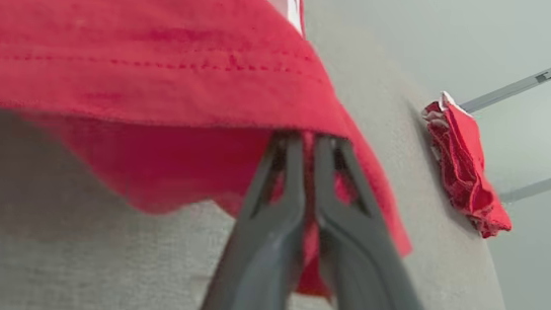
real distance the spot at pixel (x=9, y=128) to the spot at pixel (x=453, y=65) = 1163 millimeters
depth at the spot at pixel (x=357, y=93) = 464 millimeters
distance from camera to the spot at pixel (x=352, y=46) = 515 millimeters
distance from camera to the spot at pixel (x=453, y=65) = 1200 millimeters
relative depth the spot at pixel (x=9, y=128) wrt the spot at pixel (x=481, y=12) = -841 millimeters
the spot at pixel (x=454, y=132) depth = 565 millimeters
